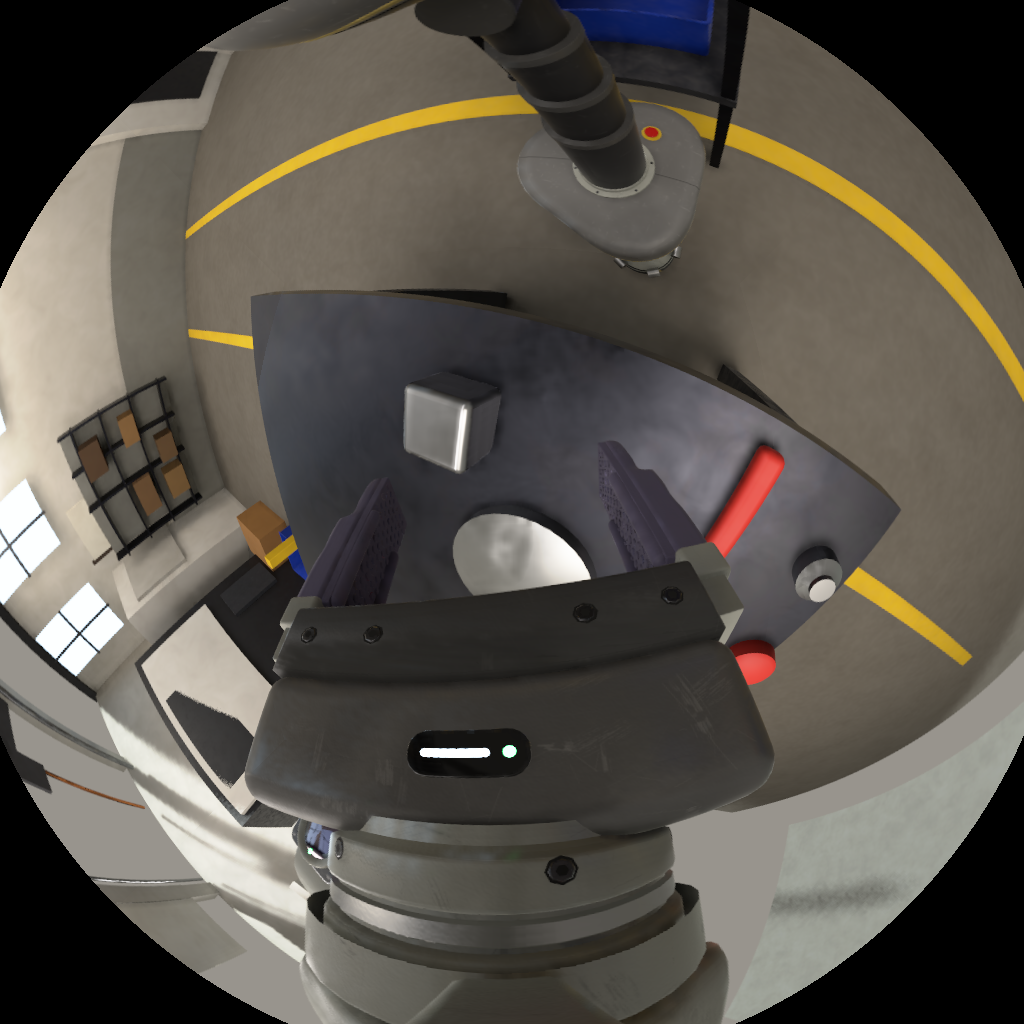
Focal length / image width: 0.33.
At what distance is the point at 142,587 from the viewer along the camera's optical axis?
2.089m

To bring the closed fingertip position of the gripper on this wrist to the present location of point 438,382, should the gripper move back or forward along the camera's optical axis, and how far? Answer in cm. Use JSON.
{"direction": "forward", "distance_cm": 11.8}

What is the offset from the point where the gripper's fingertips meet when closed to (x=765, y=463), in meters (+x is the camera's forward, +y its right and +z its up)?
(0.048, 0.198, 0.024)

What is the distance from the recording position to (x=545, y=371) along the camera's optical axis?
0.264 metres

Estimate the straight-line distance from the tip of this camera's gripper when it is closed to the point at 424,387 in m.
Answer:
0.153

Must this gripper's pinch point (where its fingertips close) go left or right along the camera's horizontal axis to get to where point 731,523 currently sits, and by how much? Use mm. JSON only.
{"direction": "right", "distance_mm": 189}

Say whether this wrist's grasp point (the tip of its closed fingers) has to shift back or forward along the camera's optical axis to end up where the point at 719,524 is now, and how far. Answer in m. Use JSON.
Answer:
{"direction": "forward", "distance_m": 0.094}

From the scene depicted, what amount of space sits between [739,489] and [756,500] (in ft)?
0.056

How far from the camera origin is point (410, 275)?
108.0 centimetres

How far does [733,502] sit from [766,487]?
31 millimetres

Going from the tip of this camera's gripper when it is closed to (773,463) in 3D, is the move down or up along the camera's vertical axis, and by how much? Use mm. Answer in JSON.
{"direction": "up", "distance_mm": 24}

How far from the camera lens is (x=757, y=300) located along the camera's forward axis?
0.663m

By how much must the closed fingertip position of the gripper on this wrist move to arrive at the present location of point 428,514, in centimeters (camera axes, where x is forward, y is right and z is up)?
(27.3, -10.0, -1.6)

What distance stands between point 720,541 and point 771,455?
3.43 inches

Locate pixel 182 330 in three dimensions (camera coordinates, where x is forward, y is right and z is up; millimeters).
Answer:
(2115, -3797, 2091)

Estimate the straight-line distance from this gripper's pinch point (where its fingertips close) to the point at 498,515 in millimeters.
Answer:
196

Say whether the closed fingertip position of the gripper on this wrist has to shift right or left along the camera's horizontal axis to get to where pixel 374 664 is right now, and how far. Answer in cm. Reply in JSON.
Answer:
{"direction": "left", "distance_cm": 1.9}

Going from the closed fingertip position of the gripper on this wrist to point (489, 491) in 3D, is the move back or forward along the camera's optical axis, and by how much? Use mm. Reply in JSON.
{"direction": "forward", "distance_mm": 208}

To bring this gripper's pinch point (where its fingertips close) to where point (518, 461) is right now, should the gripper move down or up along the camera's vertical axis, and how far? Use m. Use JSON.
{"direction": "up", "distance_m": 0.037}

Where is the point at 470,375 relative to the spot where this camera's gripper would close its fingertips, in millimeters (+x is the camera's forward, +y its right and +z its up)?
(143, -31, 115)
